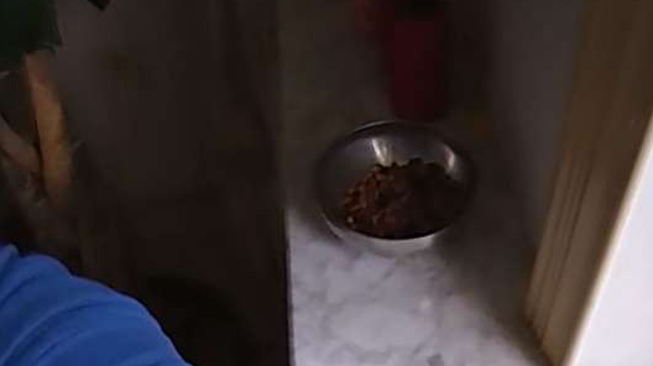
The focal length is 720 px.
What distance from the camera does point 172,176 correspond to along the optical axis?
1.457m

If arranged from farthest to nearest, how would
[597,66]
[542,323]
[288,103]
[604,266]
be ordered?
1. [288,103]
2. [542,323]
3. [604,266]
4. [597,66]

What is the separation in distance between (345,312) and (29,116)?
0.464 m

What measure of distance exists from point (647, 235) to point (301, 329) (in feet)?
0.744

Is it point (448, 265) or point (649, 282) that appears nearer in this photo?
point (649, 282)

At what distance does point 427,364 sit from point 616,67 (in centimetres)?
22.4

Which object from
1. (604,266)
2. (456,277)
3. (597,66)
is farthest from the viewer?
(456,277)

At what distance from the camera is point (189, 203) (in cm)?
148.9

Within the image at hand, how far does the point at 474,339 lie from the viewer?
448mm

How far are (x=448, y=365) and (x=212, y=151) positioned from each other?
1013mm

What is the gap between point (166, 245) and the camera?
5.069 feet

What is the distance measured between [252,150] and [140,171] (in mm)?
268

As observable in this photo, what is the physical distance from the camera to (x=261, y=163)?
1.370 metres

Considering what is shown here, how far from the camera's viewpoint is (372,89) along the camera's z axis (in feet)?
2.104

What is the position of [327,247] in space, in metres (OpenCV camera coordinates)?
(0.000, 0.045, 0.504)

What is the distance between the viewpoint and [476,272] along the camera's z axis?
482 mm

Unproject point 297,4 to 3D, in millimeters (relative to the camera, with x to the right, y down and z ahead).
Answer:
(-34, -211, 852)

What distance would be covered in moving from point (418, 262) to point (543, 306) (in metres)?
0.096

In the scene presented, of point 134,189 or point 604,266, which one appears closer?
point 604,266

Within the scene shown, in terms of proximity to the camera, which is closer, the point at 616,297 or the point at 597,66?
the point at 597,66

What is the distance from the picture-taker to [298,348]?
0.456 meters

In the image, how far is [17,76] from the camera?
2.316 ft

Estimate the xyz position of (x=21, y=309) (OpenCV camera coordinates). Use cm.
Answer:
(-11.5, 4.8, 27.0)
